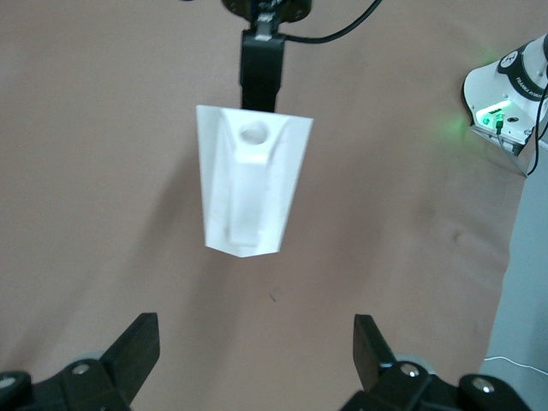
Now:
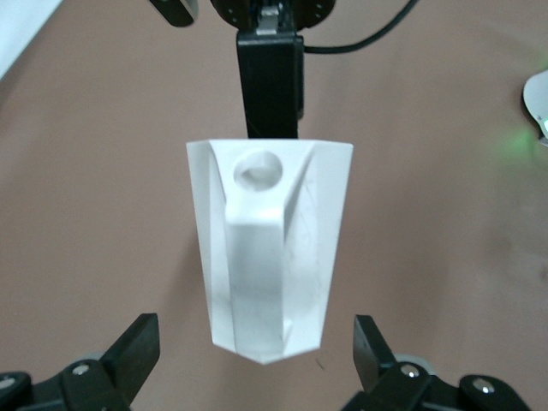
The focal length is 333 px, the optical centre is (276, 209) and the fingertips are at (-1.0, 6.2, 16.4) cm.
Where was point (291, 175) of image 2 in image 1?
[273, 136]
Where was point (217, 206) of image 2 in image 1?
[221, 153]
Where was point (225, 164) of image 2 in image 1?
[234, 126]
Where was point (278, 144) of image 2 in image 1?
[266, 116]
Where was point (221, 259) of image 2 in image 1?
[220, 186]
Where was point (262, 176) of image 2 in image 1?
[253, 135]
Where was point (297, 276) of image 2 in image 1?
[269, 201]
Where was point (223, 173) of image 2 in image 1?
[233, 132]
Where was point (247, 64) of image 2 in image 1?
[248, 57]
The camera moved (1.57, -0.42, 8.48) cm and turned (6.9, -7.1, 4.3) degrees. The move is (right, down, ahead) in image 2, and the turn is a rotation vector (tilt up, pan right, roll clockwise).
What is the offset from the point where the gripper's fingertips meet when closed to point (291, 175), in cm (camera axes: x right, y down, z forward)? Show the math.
In image 1: (273, 136)
Lens distortion: small, but there's too little parallax to triangulate reliably
Depth by eye ≈ 14.7 cm
Right of the camera = (x - centre x) × depth / focal length = (291 - 276) × 14.7 / 333 = 0.7 cm
Down from the camera = (y - centre y) × depth / focal length = (175 - 209) × 14.7 / 333 = -1.5 cm
Offset = (right, down, depth) - fingertips = (0.7, -1.5, 14.7) - (-1.0, 6.2, 16.4) = (1.7, -7.7, -1.7) cm
Would the fingertips close on that exact spot? no
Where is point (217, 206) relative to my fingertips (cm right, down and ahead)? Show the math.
In image 1: (221, 153)
Lens distortion: small
Corrected for the turn = (221, 153) rotated by (-6.9, 7.1, -4.3) degrees = (261, 197)
Parallax in x = 261 - 217 = 44 px
Pixels from centre = 261 - 276 = -15 px
Depth = (focal length × move right - pixels from centre × move ahead) / parallax = (333 × 1.57 - (-15) × 8.48) / 44 = (522.81 - (-127.2)) / 44 = 650.01 / 44 = 14.8 cm
Right of the camera = (x - centre x) × depth / focal length = (217 - 276) × 14.8 / 333 = -2.6 cm
Down from the camera = (y - centre y) × depth / focal length = (206 - 209) × 14.8 / 333 = -0.1 cm
Offset = (right, down, depth) - fingertips = (-2.6, -0.1, 14.8) - (-1.0, 6.2, 16.4) = (-1.6, -6.3, -1.6) cm
Would the fingertips close on that exact spot? no
